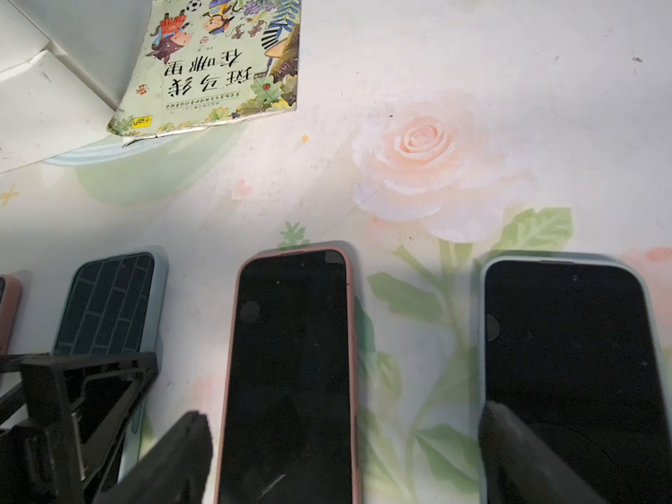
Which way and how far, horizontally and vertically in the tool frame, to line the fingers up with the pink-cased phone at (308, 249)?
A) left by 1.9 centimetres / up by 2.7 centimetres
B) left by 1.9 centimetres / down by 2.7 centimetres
B
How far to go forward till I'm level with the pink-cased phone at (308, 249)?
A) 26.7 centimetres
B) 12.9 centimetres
B
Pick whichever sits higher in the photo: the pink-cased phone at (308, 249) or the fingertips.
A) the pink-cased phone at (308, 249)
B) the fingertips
A
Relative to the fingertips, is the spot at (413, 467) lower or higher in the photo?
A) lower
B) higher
A
